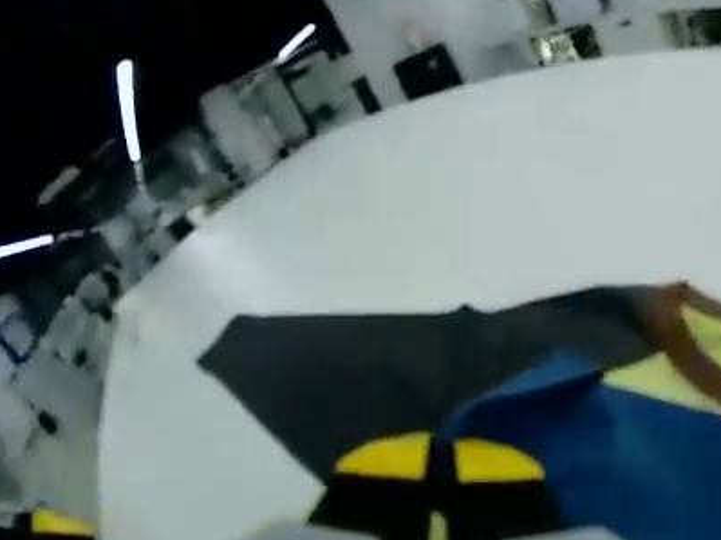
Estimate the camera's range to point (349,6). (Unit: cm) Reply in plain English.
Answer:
Seen from the camera, point (349,6) lies at a depth of 235.4 centimeters.
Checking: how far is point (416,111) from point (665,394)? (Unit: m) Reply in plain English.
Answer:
Point (665,394) lies at a distance from point (416,111) of about 1.075 meters.
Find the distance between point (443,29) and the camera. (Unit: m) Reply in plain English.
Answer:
In camera coordinates, point (443,29) has a depth of 2.022 meters.
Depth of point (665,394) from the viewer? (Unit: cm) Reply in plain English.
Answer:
The camera is separated from point (665,394) by 12.7 centimeters.
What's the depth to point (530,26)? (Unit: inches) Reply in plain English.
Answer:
The camera sees point (530,26) at a depth of 70.5 inches.
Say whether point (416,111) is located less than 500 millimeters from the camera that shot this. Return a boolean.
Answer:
False
